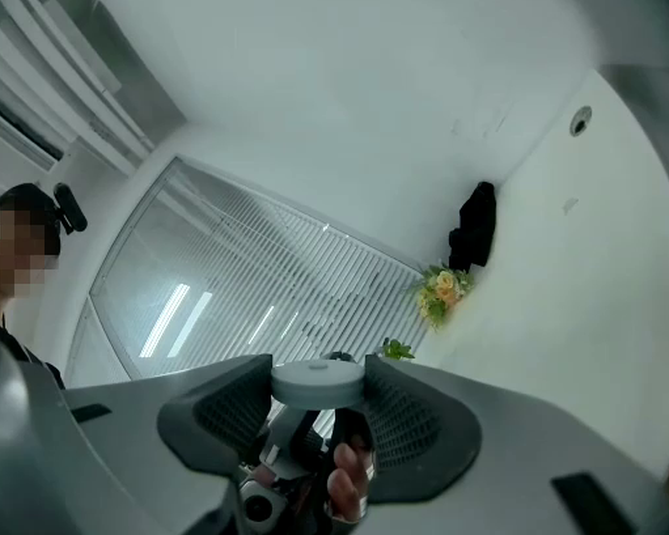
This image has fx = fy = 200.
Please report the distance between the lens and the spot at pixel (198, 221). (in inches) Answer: Looks like 31.6 inches.
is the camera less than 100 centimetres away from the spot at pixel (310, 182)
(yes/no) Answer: Yes
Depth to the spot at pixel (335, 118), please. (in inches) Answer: Its depth is about 23.3 inches.
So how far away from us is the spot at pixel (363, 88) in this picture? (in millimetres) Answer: Depth: 447 millimetres.
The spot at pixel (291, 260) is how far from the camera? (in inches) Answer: Approximately 28.4 inches.
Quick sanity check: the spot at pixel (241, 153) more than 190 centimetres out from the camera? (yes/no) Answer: No
